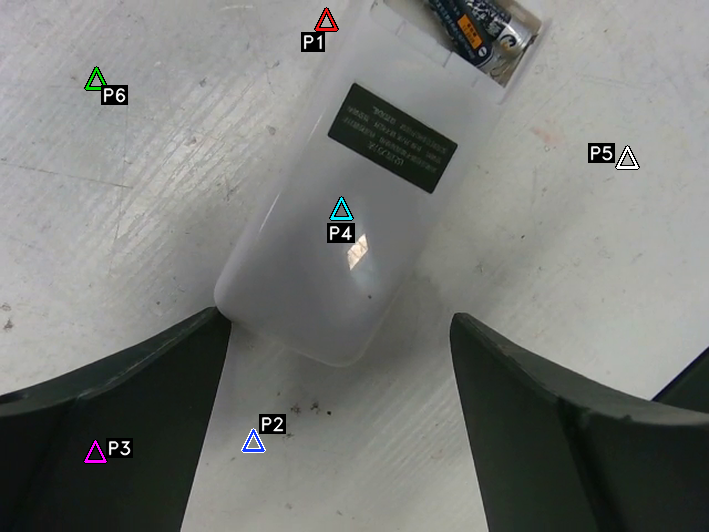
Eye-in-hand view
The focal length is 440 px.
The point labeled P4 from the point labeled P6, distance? 8.3 centimeters.
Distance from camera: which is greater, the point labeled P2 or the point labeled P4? The point labeled P2.
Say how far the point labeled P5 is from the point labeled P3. 18.8 centimeters.
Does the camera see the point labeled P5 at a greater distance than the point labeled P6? Yes.
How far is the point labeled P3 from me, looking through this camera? 7.5 centimeters.
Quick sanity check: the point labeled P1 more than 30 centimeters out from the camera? No.
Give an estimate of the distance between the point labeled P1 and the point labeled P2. 15.0 centimeters.
